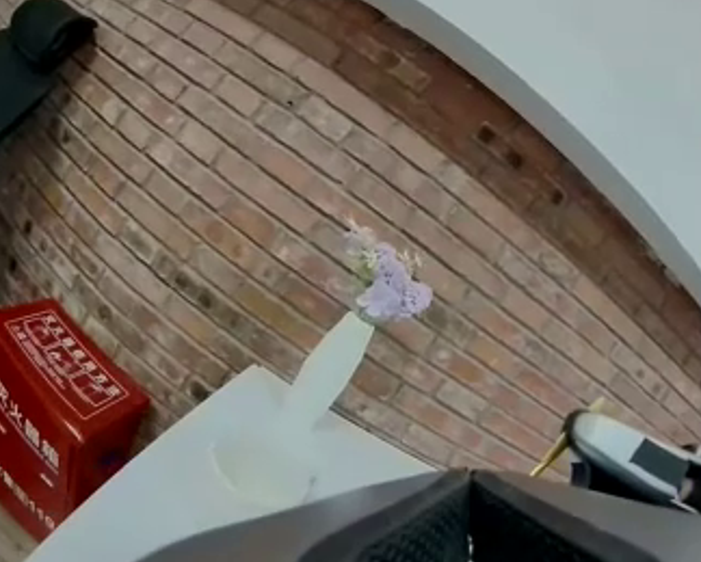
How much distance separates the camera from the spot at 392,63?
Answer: Roughly 24.1 inches
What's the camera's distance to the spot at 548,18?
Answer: Roughly 16.9 inches
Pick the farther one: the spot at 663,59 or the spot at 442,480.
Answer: The spot at 663,59
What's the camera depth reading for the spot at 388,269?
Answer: Roughly 18.3 inches
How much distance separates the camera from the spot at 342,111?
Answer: Roughly 24.8 inches
